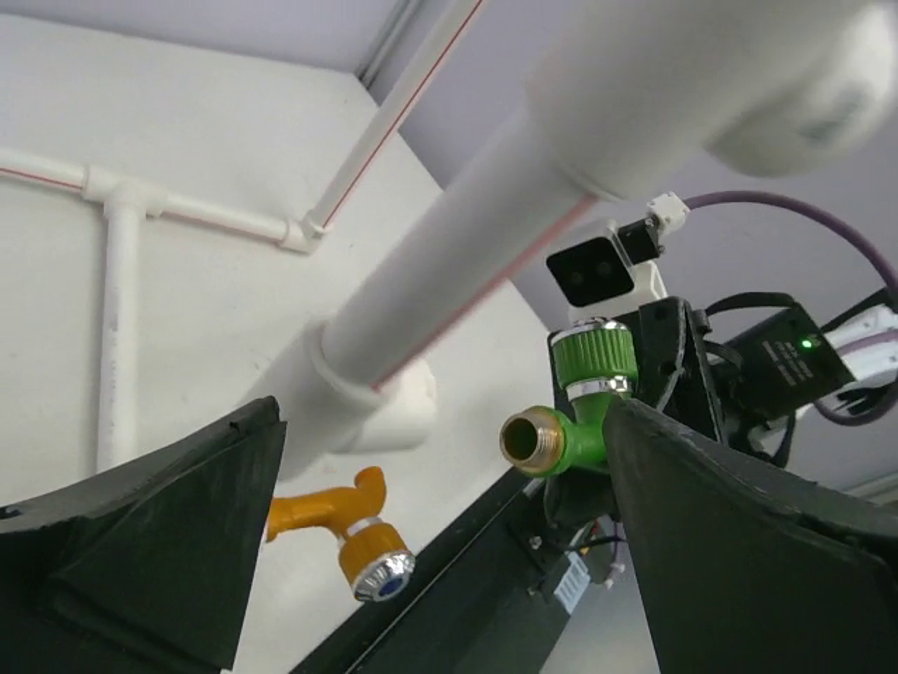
[request] The orange faucet or the white pipe near 487,223: which one is nearer the fingertips?
[reply] I'd say the white pipe.
